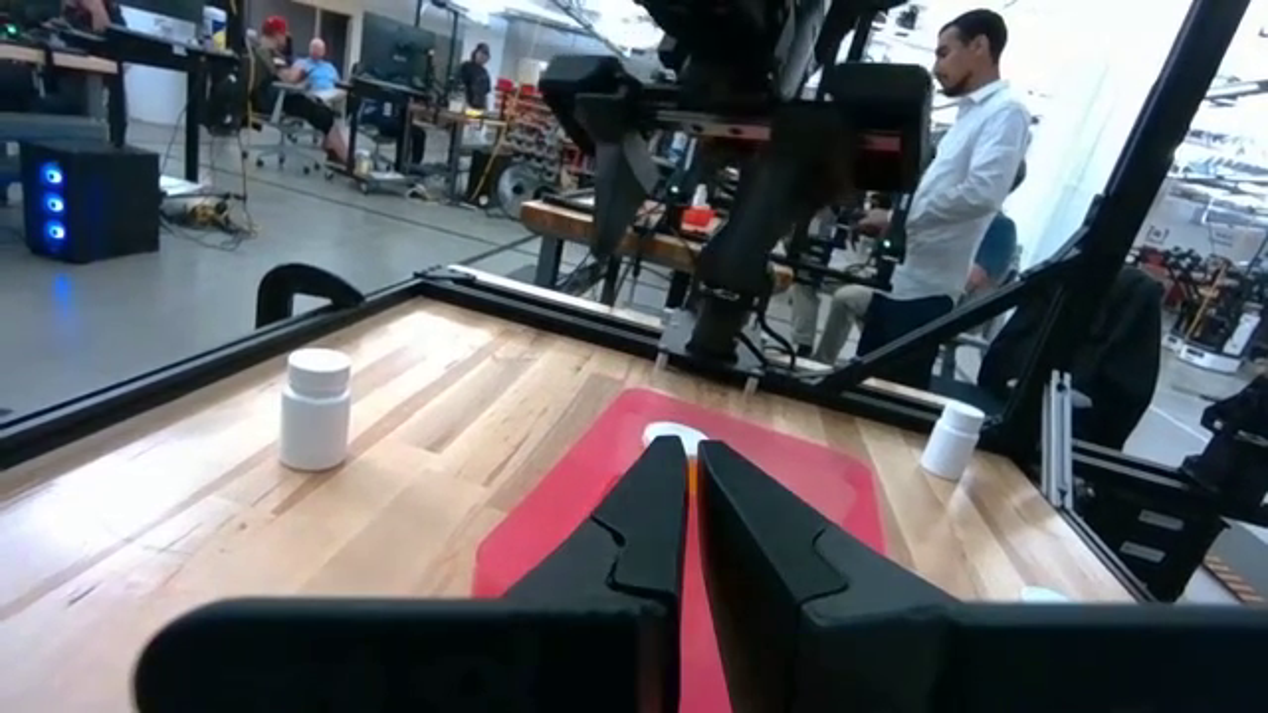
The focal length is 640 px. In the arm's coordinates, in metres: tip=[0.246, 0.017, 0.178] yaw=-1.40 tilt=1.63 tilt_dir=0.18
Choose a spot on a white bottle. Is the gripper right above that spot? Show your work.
White bottle: at (319, 367)
Where the gripper would land: below the picture
Error right in the picture ≈ -0.187 m
Error up in the picture ≈ 0.275 m
Picture right, in the arm's axes = (cos(yaw), sin(yaw)) = (cos(-1.40), sin(-1.40)) = (0.170, -0.985)
Picture up, in the arm's axes = (-sin(yaw), cos(yaw)) = (0.985, 0.170)
Move = error right × picture right + error up × picture up = -0.187 × (0.170, -0.985) + 0.275 × (0.985, 0.170) = (0.239, 0.231) m
Goal = tip + move = (0.246, 0.017) + (0.239, 0.231) = (0.485, 0.248) m
Distance to move = √(0.239² + 0.231²) = 0.332 m
Lined up (within 0.02 m)? 0.332 ≥ 0.02, so no
